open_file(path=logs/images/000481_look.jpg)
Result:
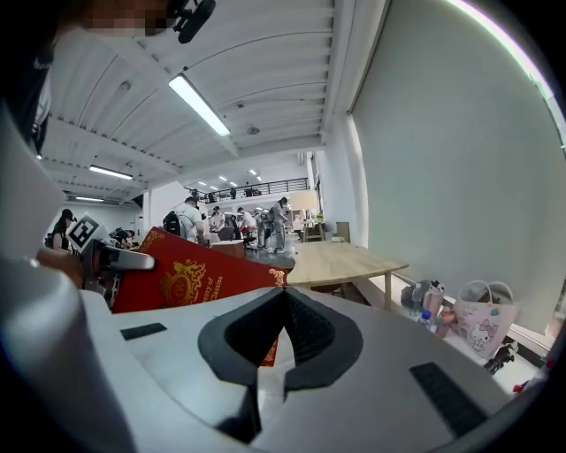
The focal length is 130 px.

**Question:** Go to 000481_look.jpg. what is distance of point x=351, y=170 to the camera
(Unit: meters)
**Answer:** 1.55

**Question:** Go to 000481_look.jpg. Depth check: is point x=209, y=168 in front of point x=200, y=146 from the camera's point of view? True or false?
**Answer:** false

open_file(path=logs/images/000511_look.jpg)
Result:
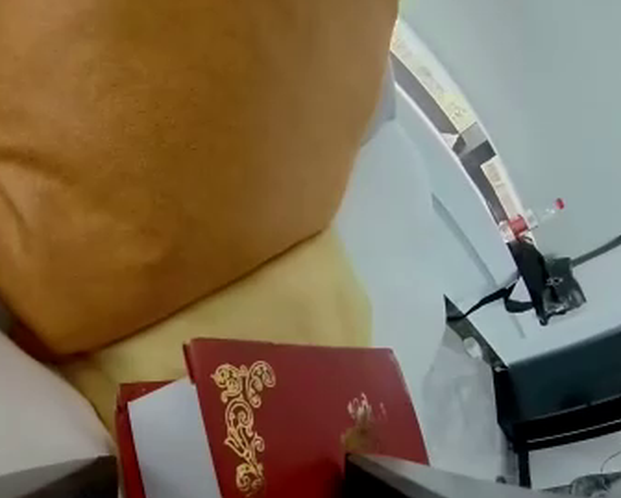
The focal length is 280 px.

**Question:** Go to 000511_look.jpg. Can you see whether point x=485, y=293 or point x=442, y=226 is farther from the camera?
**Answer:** point x=485, y=293

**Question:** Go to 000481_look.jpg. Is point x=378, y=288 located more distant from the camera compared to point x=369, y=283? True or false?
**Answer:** false

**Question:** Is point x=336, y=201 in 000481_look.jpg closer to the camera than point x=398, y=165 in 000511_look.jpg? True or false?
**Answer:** false

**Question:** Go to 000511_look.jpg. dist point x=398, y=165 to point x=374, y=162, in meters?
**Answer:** 0.05

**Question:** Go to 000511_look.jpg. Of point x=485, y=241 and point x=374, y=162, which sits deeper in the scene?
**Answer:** point x=485, y=241

